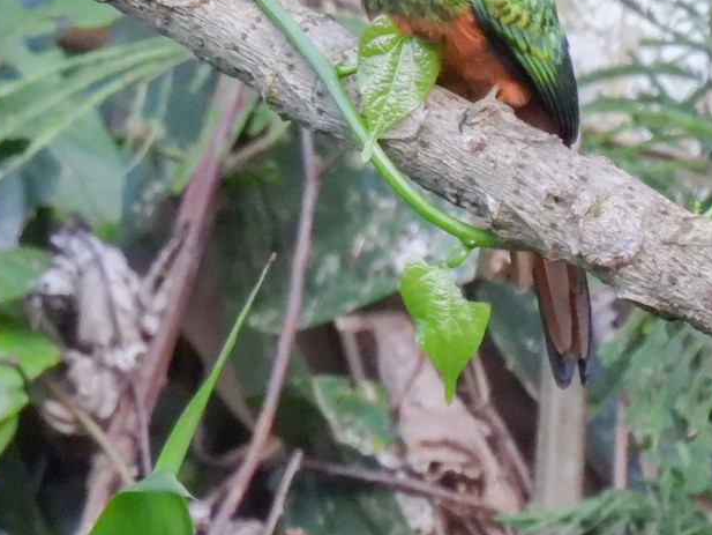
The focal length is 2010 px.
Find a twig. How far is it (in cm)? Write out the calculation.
Location: (190, 237)
Opposite edges: (143, 403), (232, 80)
Apparent size = sqrt((232 - 143)^2 + (403 - 80)^2) = 335 px
Real size ≈ 14.2 cm
Distance from the camera = focal length * real size / apparent size = 2010 * 14.2 / 335 = 85.2 cm
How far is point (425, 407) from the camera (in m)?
0.86
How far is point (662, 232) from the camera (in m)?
0.52
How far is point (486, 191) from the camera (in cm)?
53.9
